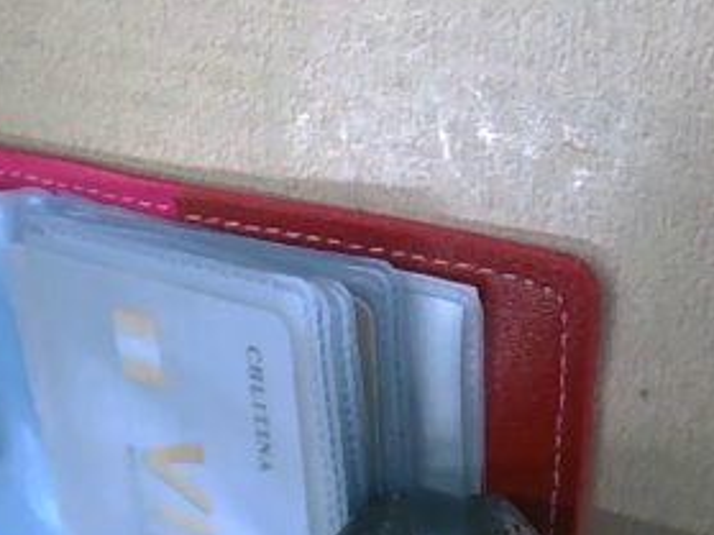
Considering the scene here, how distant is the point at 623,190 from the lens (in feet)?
0.406

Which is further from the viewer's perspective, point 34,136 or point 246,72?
point 34,136

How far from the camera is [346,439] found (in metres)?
0.143

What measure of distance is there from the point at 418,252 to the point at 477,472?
0.031 metres

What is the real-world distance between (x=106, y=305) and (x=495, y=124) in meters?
0.060

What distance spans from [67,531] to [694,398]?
103 millimetres

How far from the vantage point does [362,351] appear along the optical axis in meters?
0.141

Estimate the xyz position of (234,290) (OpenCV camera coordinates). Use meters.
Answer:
(-0.015, 0.003, 0.142)

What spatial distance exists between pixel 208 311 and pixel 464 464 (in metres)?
0.039

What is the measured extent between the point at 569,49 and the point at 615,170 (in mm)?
14

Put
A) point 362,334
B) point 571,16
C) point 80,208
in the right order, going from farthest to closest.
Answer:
point 80,208 > point 362,334 > point 571,16

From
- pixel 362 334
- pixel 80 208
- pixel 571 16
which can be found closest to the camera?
pixel 571 16

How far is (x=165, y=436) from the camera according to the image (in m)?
0.158

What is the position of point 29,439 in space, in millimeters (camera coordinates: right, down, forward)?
(-52, 28, 180)

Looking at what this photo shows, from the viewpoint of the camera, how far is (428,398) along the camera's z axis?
143mm

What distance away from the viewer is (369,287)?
0.139m

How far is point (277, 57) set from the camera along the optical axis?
0.460ft

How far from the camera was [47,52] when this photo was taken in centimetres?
15.9

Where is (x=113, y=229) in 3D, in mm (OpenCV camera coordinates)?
(-33, -5, 157)

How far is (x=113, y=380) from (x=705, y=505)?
82 millimetres

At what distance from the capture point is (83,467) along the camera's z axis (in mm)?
170

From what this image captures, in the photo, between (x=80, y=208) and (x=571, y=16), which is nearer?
(x=571, y=16)

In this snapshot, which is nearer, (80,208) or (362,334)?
(362,334)
